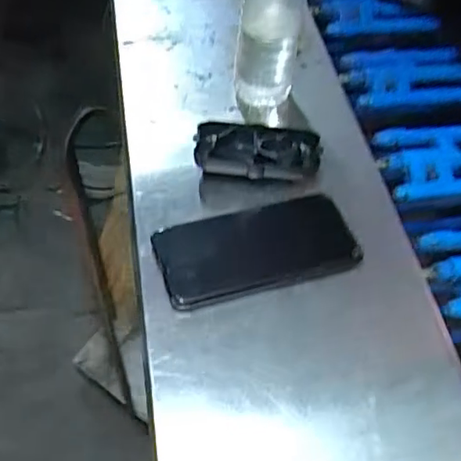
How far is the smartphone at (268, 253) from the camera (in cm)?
47.1
